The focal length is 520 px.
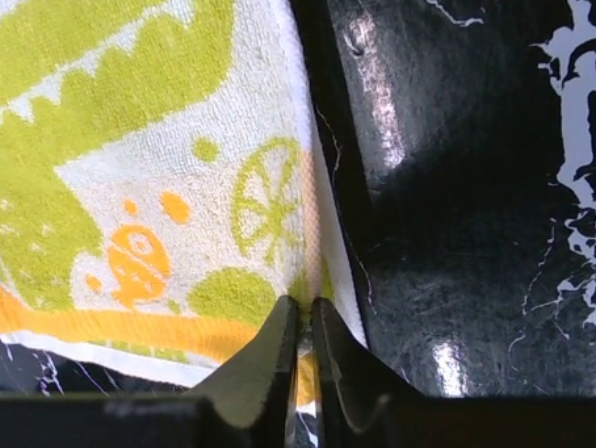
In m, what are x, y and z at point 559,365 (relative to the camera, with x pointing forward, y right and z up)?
(0.139, 0.073, -0.039)

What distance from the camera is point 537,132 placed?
113 millimetres

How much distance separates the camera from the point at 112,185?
0.18 metres

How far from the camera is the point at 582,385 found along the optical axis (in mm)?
138

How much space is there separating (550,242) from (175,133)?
108 millimetres

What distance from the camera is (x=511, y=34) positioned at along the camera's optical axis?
107mm

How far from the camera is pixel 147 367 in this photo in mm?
235

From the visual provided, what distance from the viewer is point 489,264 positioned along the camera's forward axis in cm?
13.5

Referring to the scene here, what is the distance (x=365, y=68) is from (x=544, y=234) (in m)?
0.06

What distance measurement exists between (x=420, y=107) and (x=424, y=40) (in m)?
0.01

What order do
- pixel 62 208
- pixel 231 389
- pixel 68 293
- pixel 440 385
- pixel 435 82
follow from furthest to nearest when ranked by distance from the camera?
1. pixel 68 293
2. pixel 62 208
3. pixel 440 385
4. pixel 435 82
5. pixel 231 389

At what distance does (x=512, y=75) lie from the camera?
110mm

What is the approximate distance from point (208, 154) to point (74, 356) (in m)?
0.17

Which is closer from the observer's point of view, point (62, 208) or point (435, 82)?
point (435, 82)

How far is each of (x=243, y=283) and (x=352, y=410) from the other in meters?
0.10

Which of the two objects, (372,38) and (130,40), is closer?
(372,38)

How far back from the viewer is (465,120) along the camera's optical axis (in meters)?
0.12

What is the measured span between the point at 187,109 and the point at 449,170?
0.07m

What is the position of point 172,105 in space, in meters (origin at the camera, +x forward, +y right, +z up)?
(0.151, -0.036, 0.034)

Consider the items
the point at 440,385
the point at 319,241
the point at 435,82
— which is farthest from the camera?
the point at 440,385

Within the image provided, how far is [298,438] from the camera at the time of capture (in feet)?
0.72

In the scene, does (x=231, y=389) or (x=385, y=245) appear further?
(x=385, y=245)

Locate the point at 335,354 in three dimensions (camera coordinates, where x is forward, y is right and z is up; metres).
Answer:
(0.098, 0.007, -0.025)
